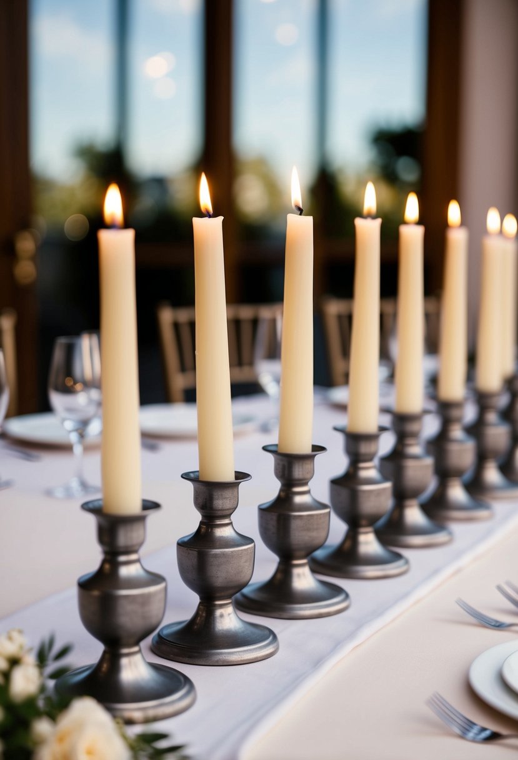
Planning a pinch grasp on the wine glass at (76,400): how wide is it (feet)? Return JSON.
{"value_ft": 0.2}
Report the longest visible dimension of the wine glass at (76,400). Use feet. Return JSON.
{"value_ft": 0.6}
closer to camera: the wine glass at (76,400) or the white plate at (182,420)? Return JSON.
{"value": "wine glass"}
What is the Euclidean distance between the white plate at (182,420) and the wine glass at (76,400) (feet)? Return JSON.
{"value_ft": 1.3}
